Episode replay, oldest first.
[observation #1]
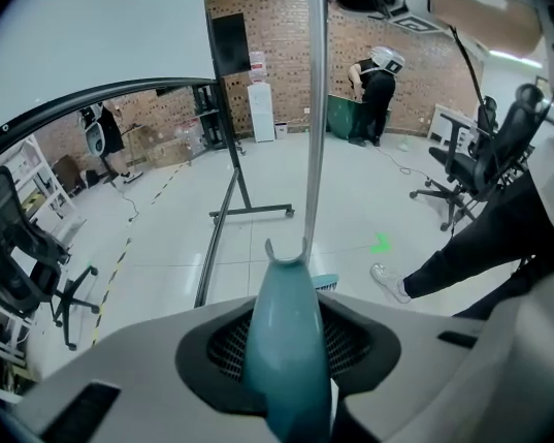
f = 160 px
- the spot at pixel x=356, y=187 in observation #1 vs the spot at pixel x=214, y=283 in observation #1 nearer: The spot at pixel x=214, y=283 in observation #1
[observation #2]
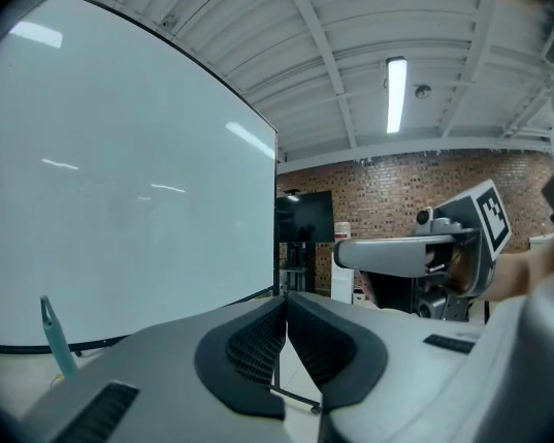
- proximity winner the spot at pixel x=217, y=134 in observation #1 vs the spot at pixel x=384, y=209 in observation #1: The spot at pixel x=384, y=209 in observation #1
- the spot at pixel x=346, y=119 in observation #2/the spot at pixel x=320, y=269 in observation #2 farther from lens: The spot at pixel x=320, y=269 in observation #2
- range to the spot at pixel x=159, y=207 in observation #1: 131 cm
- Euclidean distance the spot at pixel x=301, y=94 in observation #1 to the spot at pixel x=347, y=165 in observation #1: 155 cm
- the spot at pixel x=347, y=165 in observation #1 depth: 150 cm
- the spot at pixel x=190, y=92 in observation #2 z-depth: 38 cm
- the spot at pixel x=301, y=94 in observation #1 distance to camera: 201 cm
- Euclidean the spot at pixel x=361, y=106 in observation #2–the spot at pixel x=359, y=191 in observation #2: 133 cm
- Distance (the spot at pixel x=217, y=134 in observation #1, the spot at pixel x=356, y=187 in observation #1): 211 cm
